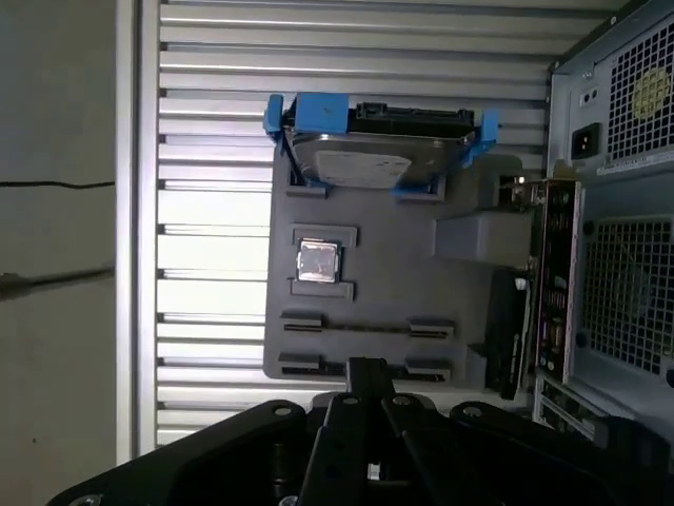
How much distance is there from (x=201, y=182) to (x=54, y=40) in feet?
3.829

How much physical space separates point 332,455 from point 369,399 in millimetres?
40

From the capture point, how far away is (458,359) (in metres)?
0.364

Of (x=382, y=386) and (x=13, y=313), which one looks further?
(x=13, y=313)

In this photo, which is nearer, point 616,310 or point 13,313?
point 616,310

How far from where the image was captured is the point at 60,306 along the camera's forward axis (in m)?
1.173

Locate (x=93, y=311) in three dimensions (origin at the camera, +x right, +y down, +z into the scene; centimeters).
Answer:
(-69.6, 15.2, 117.4)

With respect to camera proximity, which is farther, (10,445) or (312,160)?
(10,445)

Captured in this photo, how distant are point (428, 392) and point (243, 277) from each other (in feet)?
0.636

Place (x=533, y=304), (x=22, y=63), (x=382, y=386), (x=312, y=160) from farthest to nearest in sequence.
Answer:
(x=22, y=63)
(x=533, y=304)
(x=312, y=160)
(x=382, y=386)

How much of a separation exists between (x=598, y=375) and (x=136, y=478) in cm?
29.8

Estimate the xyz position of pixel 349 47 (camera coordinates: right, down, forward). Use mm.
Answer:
(10, -183, 361)

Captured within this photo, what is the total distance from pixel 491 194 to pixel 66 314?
4.095ft

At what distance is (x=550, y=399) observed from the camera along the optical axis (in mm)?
339

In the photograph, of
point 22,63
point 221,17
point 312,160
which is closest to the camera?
point 312,160

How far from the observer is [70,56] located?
115.3 centimetres

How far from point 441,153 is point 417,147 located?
19 mm

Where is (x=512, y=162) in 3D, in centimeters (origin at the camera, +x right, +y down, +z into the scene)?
(15.3, -8.3, 36.3)

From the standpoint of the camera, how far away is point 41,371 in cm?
118.1

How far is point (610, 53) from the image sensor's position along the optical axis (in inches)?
11.83

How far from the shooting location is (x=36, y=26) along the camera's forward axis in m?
1.148

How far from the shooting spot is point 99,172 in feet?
3.815

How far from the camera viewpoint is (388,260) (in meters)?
0.361
